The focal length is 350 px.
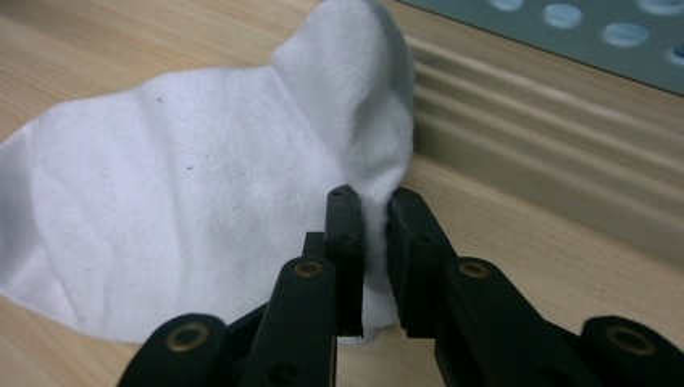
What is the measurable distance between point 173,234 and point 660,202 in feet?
0.479

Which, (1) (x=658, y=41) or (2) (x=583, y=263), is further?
(2) (x=583, y=263)

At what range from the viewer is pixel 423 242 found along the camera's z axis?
73 millimetres

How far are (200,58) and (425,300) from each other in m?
0.126

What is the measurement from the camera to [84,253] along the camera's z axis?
0.386 ft

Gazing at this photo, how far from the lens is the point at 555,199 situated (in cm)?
10.9

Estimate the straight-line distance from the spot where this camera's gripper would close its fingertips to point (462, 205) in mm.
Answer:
31

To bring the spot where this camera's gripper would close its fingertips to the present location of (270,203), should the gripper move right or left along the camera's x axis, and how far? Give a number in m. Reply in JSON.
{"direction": "left", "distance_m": 0.030}

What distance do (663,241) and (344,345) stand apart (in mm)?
103

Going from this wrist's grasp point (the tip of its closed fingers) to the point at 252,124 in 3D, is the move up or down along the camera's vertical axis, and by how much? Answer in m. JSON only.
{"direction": "up", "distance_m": 0.027}

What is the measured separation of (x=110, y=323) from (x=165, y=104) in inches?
2.93

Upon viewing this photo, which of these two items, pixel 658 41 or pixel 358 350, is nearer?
pixel 658 41

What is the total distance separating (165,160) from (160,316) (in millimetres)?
49

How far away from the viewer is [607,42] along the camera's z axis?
0.092m

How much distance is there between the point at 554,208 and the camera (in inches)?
4.28

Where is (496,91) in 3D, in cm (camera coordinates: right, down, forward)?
(5.1, -3.3, 11.4)

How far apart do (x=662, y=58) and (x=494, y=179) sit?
50 millimetres

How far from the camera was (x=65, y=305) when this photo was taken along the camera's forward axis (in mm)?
125

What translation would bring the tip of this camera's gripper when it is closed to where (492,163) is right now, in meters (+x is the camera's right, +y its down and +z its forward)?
(0.040, -0.016, 0.001)

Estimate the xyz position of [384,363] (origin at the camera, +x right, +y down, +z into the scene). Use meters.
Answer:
(0.015, 0.058, 0.119)

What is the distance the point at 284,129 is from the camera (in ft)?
0.340

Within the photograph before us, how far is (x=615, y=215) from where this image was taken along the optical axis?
0.105m

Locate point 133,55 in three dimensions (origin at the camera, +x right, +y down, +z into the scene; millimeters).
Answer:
(-89, -59, 149)

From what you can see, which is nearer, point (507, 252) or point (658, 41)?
point (658, 41)

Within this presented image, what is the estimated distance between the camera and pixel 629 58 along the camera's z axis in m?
0.094
